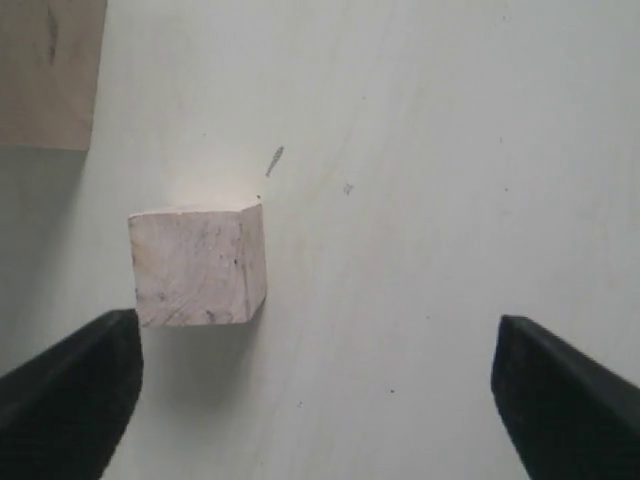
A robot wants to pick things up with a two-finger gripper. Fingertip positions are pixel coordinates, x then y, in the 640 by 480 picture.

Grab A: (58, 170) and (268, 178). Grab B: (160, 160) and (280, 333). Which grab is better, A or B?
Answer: B

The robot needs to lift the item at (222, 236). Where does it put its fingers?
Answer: [[114, 249], [314, 256]]

